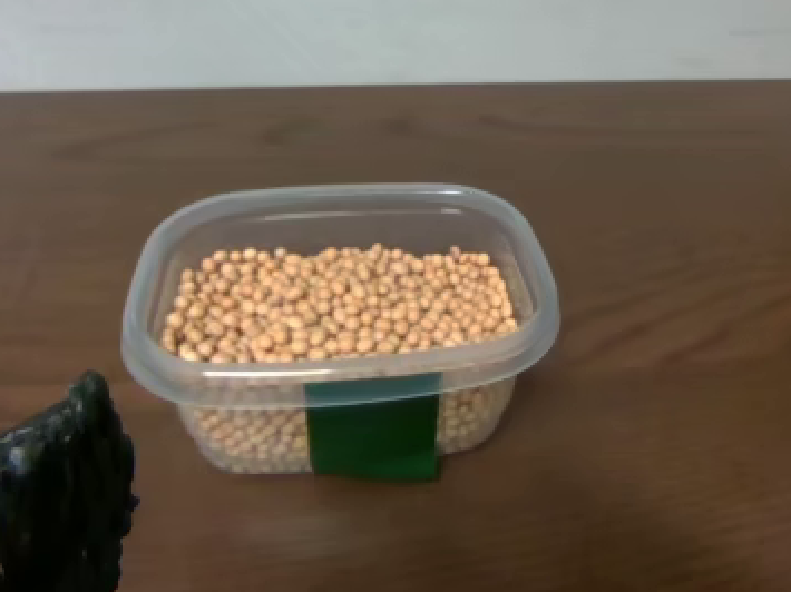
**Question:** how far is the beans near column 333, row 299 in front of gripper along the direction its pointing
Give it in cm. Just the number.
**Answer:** 16.7

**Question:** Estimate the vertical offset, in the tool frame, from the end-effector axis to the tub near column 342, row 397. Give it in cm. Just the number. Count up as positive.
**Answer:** -8.7

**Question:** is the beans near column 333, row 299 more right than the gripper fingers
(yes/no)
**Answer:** No.

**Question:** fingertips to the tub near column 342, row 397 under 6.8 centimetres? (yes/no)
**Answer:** No.

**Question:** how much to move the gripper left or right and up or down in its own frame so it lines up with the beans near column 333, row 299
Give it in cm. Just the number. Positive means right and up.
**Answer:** [-5.5, -8.3]

